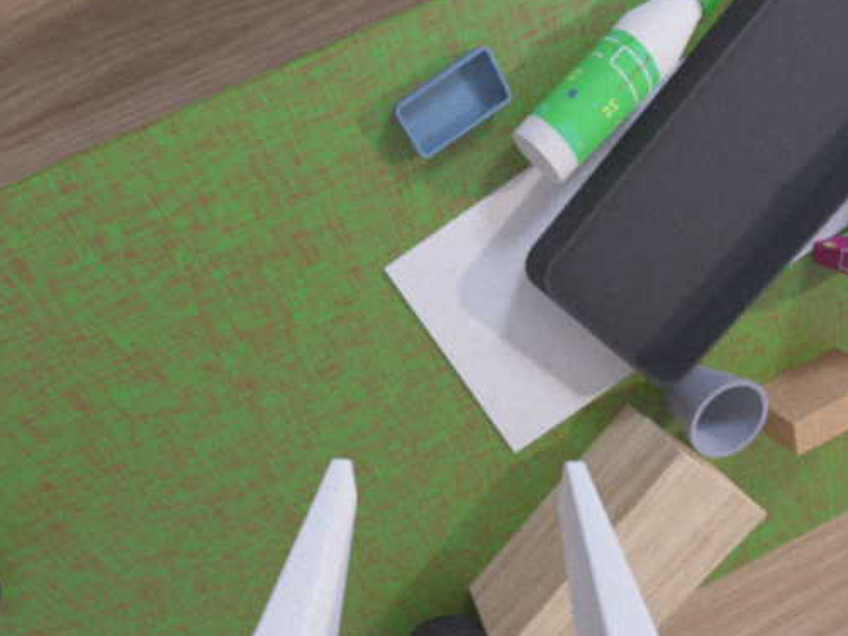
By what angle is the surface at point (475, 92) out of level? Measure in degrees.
0°
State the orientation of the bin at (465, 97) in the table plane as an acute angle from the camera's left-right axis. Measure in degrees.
32°
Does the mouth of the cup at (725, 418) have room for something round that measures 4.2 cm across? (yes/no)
yes
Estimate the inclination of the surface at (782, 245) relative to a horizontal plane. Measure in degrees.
90°
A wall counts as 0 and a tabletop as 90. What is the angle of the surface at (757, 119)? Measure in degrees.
90°
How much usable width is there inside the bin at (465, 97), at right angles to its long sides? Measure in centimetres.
3.2 cm
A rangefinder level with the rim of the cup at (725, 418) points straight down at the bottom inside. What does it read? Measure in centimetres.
5.4 cm
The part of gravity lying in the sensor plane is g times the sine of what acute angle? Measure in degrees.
24°
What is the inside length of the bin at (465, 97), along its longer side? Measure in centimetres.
6.6 cm
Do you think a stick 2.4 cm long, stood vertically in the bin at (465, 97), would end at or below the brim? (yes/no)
no
